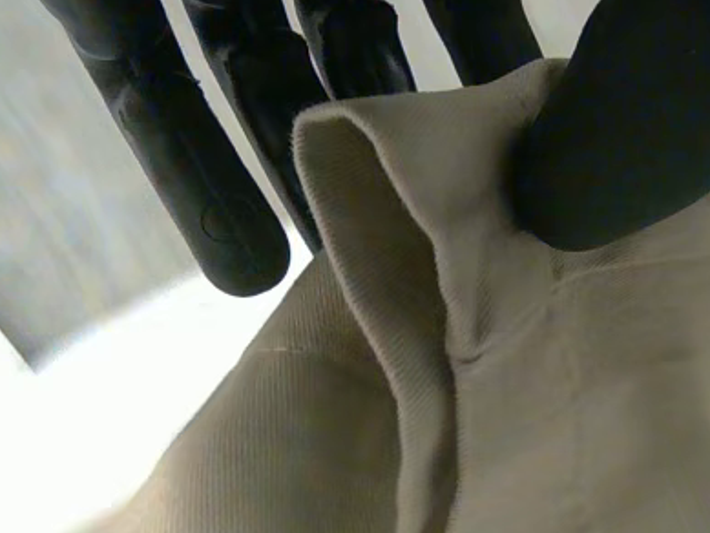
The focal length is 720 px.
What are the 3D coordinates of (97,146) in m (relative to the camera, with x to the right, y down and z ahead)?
(-0.231, -0.108, 0.679)

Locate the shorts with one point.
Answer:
(579, 459)

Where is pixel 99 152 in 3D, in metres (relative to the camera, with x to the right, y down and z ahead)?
(-0.230, -0.103, 0.681)

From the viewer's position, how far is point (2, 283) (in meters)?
0.699

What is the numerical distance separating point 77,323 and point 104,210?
0.117m

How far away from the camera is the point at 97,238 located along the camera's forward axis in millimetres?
704

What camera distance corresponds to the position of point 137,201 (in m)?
0.699

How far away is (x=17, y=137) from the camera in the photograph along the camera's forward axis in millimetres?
666

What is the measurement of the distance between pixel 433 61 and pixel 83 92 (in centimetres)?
32.5

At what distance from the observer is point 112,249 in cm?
71.0

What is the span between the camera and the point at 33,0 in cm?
63.8

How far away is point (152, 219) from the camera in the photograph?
0.707 m

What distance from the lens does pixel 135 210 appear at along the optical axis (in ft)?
2.305
